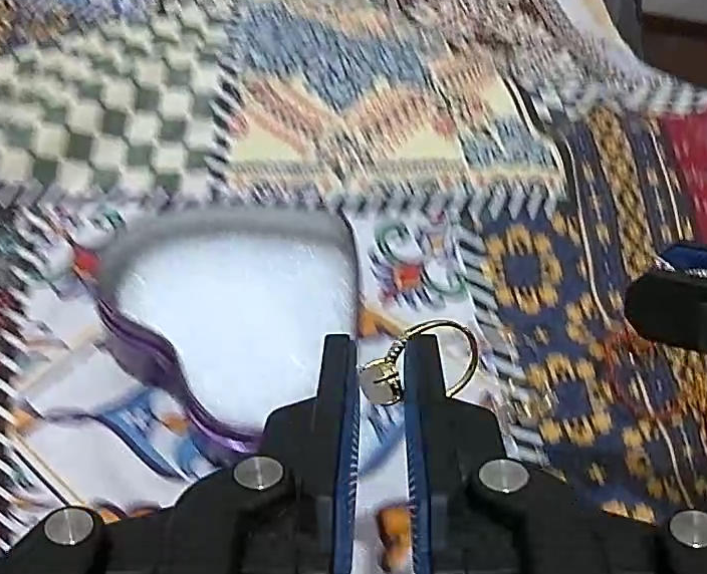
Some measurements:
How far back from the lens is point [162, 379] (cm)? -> 21.4
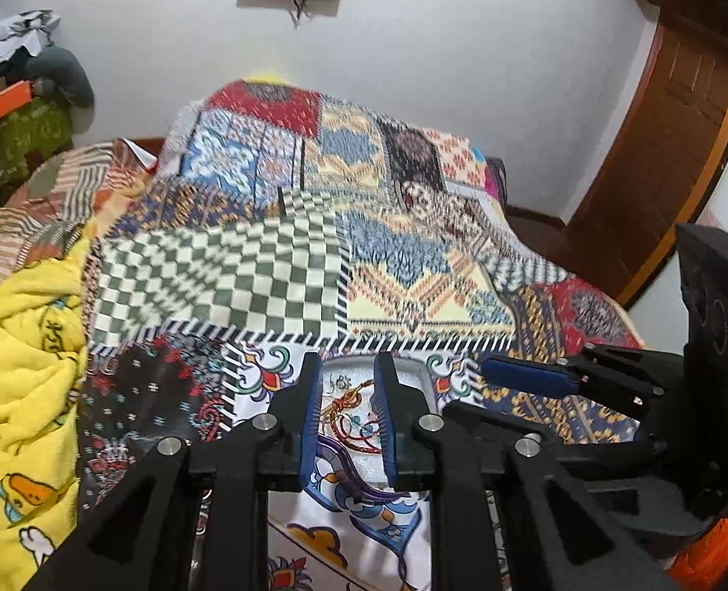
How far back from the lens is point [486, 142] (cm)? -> 149.2
